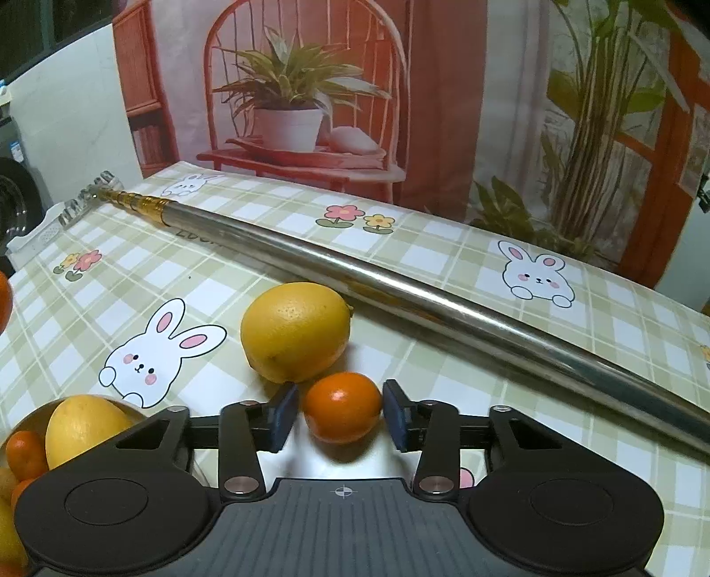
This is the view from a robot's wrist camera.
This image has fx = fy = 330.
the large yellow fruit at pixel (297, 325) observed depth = 16.1 cm.
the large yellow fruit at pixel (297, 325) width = 5.8 cm.
